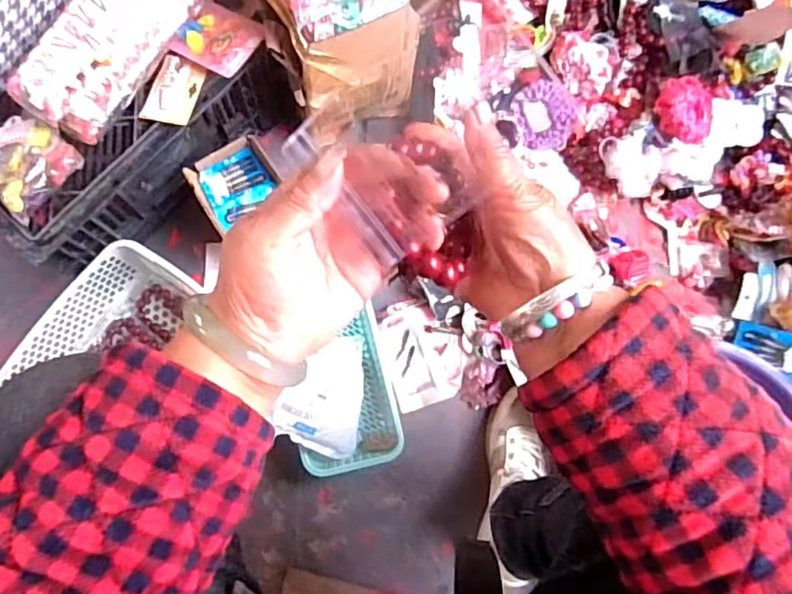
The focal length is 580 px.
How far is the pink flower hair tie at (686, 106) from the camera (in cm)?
80.0
